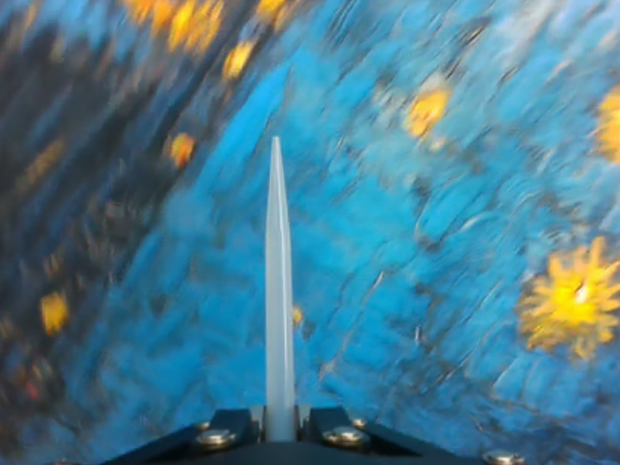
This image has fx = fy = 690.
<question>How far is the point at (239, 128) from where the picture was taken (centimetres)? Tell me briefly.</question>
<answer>Roughly 35.2 cm.</answer>
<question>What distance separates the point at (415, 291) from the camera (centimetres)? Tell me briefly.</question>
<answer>35.3 cm, roughly.</answer>
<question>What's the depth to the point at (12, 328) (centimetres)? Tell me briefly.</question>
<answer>35.0 cm, roughly.</answer>
